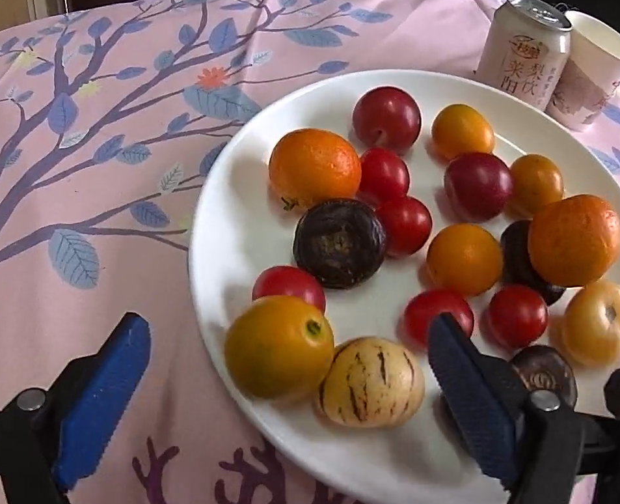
[INFO] closest to lens, the point at (515, 216) or the point at (298, 193): The point at (298, 193).
[INFO] deeper object, the point at (45, 133) vs the point at (242, 394): The point at (45, 133).
[INFO] sensor-to-point at (441, 183) distance: 22.6 centimeters.
[INFO] 3D distance between the point at (250, 116) and the point at (45, 133): 16.0 centimeters.
